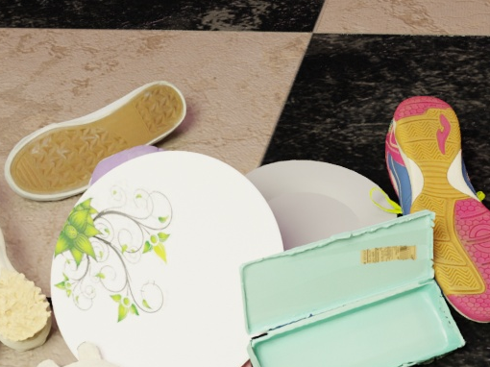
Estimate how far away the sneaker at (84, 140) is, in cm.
106.4
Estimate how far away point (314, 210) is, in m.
0.909
